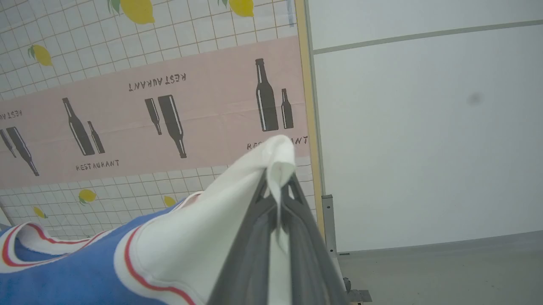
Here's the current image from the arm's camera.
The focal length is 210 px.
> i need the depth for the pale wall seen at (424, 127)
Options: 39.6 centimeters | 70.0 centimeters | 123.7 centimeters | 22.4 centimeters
70.0 centimeters
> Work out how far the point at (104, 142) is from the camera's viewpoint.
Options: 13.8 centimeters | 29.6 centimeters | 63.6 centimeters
63.6 centimeters
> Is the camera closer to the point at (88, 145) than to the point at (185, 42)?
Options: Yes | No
No
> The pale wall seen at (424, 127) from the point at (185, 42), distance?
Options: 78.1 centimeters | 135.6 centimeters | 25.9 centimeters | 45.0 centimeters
78.1 centimeters
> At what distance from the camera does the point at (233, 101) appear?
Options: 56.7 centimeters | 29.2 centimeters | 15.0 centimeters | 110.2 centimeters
56.7 centimeters
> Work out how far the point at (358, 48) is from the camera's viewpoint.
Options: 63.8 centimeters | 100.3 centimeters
63.8 centimeters
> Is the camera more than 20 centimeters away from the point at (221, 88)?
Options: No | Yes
Yes
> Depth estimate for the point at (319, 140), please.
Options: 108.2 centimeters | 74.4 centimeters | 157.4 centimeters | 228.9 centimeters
74.4 centimeters
